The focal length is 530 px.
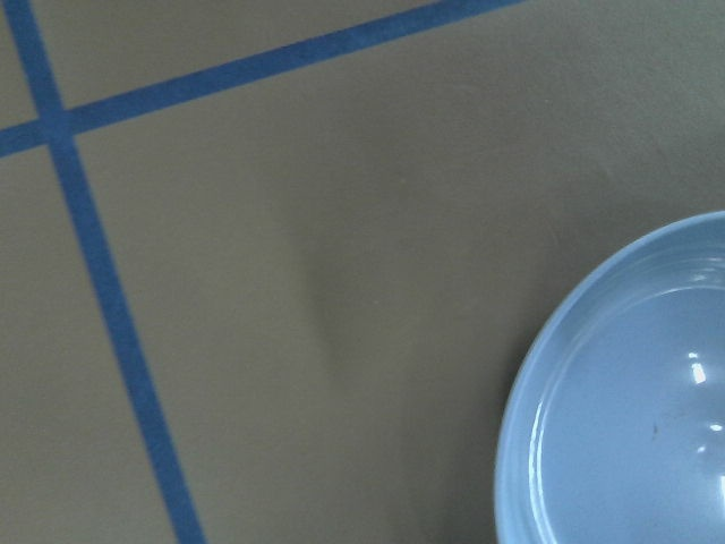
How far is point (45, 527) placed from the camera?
0.649 feet

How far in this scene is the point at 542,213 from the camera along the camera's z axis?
219 millimetres

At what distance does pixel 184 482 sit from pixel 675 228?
209 millimetres

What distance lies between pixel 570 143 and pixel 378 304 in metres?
0.10

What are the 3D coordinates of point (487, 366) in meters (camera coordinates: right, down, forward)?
(0.051, 0.038, 0.216)

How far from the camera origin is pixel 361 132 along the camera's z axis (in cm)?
21.1

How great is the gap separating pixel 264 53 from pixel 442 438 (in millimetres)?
169

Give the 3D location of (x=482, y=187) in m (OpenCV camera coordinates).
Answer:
(0.049, -0.036, 0.216)

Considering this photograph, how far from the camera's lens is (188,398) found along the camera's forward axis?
8.01 inches

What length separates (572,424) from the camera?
20.9 cm

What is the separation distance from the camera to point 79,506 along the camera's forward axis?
199 mm

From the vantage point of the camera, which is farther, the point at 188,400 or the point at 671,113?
the point at 671,113

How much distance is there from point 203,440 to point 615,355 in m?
0.17

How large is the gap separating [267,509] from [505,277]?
5.23 inches

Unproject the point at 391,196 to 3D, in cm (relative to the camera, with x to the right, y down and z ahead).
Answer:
(1.1, -3.2, 21.2)

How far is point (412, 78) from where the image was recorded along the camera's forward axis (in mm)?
214

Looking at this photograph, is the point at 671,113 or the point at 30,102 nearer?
the point at 30,102

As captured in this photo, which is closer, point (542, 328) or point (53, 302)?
point (53, 302)

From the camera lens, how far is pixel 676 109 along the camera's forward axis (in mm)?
227

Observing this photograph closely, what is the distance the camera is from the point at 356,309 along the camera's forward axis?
0.690ft

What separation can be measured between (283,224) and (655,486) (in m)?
0.18
